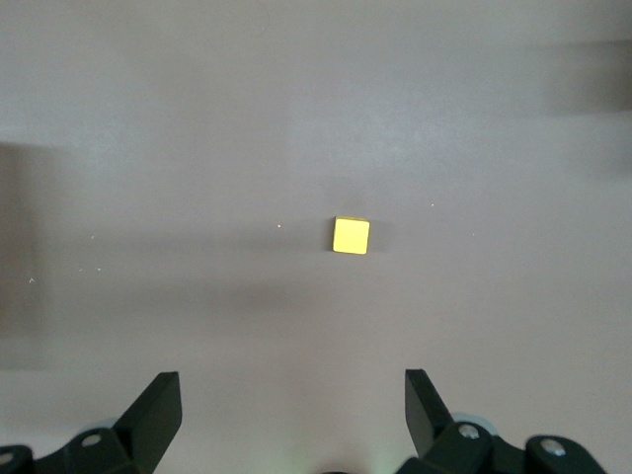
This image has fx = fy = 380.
Can I get the width of the yellow block at <352, 229> in inches? Return JSON.
=> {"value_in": 2.0}
